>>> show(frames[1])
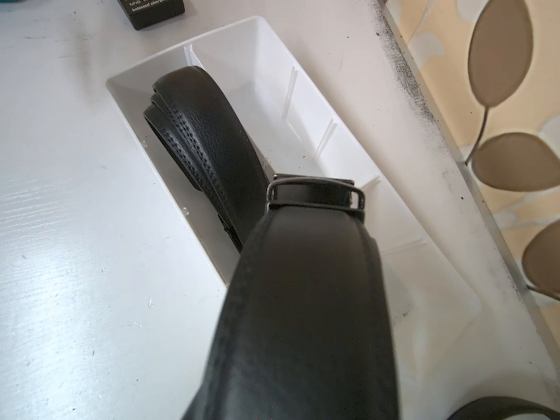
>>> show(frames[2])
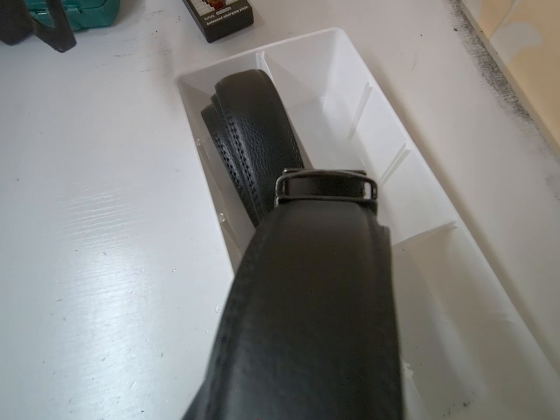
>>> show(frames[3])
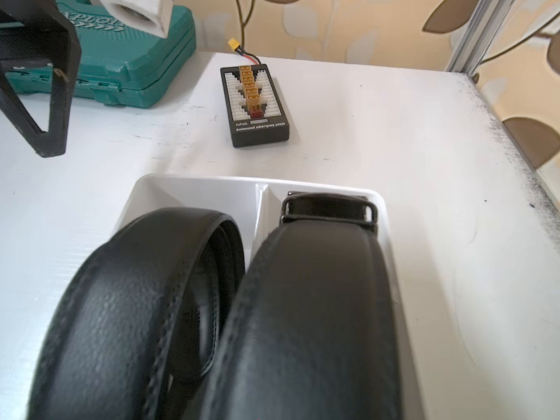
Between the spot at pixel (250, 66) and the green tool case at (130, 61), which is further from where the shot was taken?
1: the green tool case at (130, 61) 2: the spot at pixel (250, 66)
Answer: 2: the spot at pixel (250, 66)
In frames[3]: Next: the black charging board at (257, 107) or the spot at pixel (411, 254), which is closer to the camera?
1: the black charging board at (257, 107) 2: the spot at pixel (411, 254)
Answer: 2: the spot at pixel (411, 254)
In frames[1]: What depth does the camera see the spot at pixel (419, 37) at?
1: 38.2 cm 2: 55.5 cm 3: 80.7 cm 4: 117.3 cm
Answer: 1: 38.2 cm
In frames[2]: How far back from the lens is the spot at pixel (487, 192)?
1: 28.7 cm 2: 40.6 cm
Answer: 1: 28.7 cm
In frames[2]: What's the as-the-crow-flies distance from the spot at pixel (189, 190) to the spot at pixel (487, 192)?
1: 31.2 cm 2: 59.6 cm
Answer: 1: 31.2 cm
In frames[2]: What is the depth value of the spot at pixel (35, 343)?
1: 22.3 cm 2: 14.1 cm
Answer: 1: 22.3 cm
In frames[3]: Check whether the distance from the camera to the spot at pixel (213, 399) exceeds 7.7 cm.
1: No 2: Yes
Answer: 1: No
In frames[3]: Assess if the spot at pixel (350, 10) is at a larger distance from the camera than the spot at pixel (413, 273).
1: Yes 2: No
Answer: 1: Yes
